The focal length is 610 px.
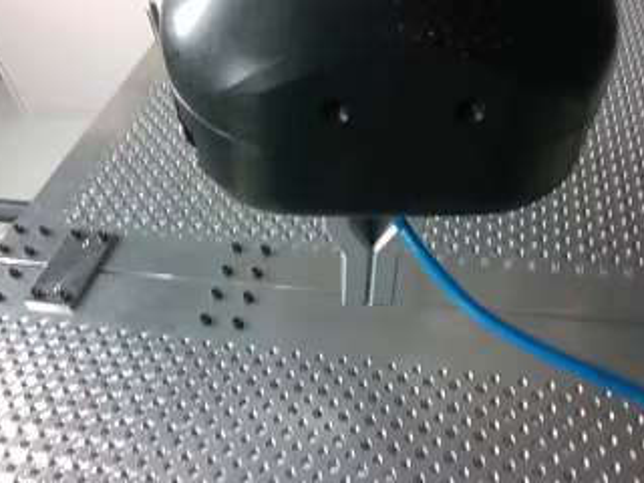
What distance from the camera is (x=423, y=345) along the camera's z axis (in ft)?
1.639

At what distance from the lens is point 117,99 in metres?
0.821

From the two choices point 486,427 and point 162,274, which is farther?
point 162,274

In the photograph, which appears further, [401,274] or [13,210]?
[13,210]

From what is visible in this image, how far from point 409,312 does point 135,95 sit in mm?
508

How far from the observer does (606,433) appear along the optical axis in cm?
43.1

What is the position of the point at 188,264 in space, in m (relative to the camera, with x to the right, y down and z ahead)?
(-0.129, 0.022, 0.591)

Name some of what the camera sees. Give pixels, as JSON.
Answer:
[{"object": "cable", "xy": [534, 349]}]

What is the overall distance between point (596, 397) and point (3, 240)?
0.579m

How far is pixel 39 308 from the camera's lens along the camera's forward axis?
0.567 meters

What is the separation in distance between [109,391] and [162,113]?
0.408 metres

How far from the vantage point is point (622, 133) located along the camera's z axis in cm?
66.6

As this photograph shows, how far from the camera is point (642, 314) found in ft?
1.637

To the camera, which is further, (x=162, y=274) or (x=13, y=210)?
(x=13, y=210)

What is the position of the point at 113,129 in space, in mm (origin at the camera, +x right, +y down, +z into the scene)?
(-260, -139, 770)

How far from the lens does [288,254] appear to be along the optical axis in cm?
58.7

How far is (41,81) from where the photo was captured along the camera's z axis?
197.5cm

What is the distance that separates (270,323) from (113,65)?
1.570 metres
